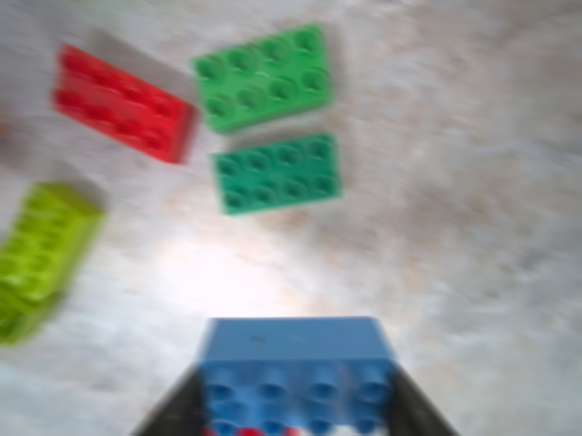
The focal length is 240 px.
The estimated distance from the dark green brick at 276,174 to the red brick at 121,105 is 3.8 in.
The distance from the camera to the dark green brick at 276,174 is 5.5 in.
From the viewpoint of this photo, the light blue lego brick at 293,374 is 3.0 in away.
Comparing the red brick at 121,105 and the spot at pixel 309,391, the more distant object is the red brick at 121,105.
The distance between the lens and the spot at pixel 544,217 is 6.2 in.
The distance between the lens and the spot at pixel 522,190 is 6.2 in.
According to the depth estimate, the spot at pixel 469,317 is 6.6 in from the camera.
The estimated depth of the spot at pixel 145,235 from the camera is 6.8 in.
